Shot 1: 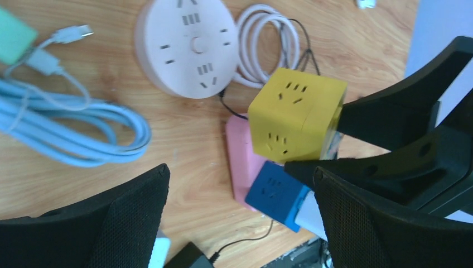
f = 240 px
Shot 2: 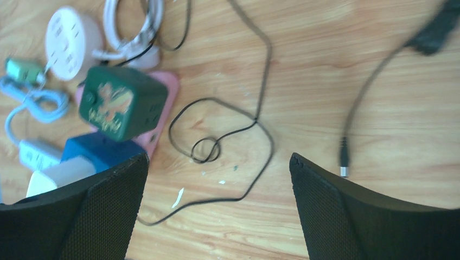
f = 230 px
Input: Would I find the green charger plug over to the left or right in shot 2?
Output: left
